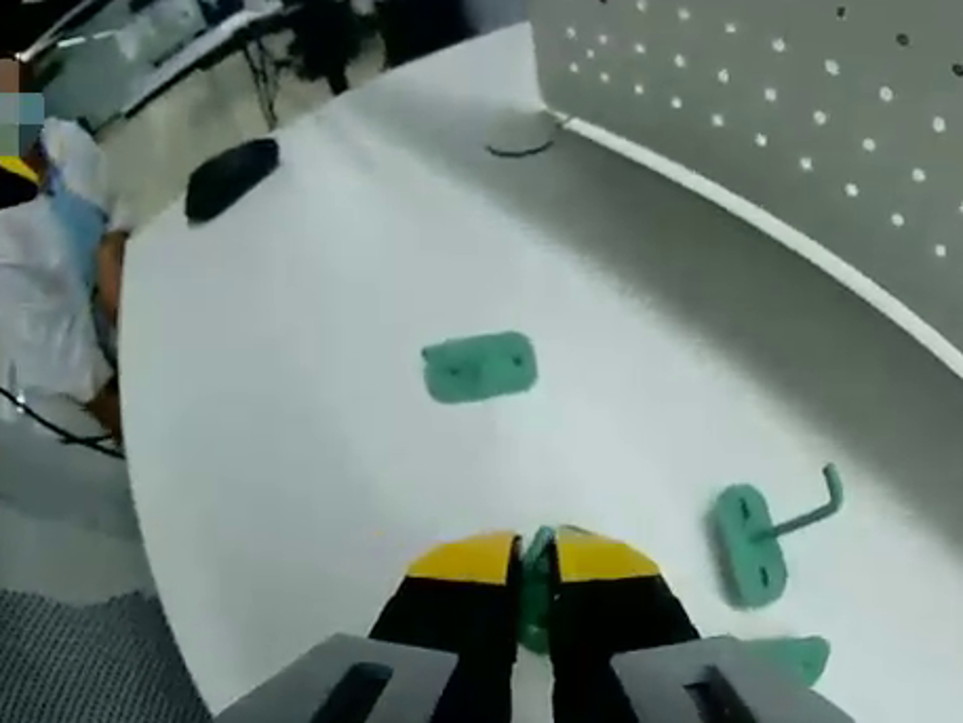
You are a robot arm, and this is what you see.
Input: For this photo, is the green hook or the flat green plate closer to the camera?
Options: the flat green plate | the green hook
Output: the green hook
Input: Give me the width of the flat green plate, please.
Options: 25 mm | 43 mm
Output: 25 mm
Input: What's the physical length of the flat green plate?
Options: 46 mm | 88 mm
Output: 46 mm
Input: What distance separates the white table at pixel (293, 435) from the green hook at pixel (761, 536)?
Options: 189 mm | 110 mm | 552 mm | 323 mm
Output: 189 mm
